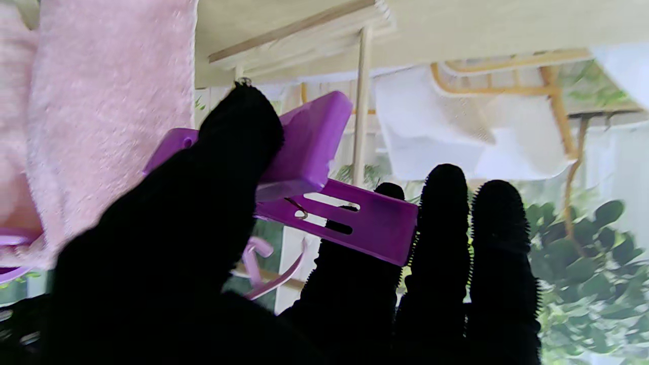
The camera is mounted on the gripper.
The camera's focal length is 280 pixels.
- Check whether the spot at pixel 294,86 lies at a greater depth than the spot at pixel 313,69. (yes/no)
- yes
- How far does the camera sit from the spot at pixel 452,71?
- approximately 506 millimetres
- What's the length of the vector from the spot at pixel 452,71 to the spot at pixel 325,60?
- approximately 235 millimetres
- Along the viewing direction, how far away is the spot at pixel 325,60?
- approximately 461 millimetres
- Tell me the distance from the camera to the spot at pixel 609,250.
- approximately 408 millimetres
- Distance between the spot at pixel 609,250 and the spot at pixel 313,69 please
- approximately 551 millimetres
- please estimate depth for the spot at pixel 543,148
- approximately 448 millimetres
